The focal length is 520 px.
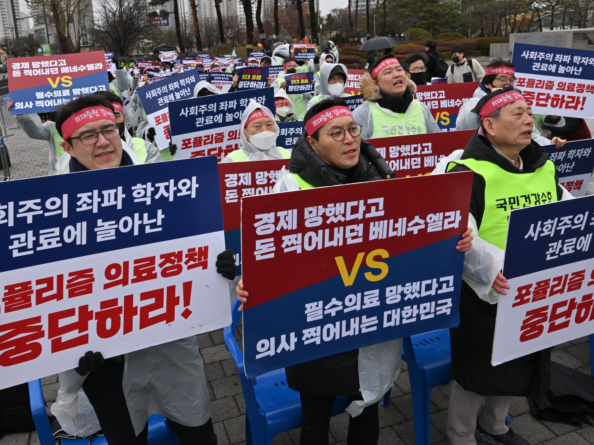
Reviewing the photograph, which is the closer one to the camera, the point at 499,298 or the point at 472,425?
the point at 499,298

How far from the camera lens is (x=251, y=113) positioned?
13.7 feet

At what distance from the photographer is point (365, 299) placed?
2.32m

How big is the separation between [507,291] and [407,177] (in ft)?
2.33

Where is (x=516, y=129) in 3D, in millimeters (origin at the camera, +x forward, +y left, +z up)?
(2706, -1134, 479)

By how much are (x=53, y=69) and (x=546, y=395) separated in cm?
589

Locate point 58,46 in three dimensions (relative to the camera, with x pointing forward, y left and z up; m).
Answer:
(61.22, 28.55, 21.05)

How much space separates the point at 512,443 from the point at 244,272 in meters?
2.01

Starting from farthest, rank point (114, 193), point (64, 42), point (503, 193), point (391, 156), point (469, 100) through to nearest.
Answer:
1. point (64, 42)
2. point (469, 100)
3. point (391, 156)
4. point (503, 193)
5. point (114, 193)

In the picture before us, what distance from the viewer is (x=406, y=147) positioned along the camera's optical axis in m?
3.96

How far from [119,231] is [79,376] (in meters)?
0.72

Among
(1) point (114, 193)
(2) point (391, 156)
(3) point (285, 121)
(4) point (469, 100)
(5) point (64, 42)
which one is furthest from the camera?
(5) point (64, 42)

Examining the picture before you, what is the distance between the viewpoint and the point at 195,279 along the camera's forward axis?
7.53 feet

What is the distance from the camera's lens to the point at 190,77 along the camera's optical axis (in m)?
7.06

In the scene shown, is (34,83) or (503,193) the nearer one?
(503,193)

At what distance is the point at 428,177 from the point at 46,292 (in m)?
1.66

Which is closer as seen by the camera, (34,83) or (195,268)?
(195,268)

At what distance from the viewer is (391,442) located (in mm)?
3126

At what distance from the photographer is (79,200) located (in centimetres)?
205

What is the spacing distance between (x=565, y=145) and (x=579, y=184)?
0.46m

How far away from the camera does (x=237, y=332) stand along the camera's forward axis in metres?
4.50

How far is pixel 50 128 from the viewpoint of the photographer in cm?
535

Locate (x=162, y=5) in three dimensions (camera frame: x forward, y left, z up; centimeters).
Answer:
(5432, 1424, 2296)
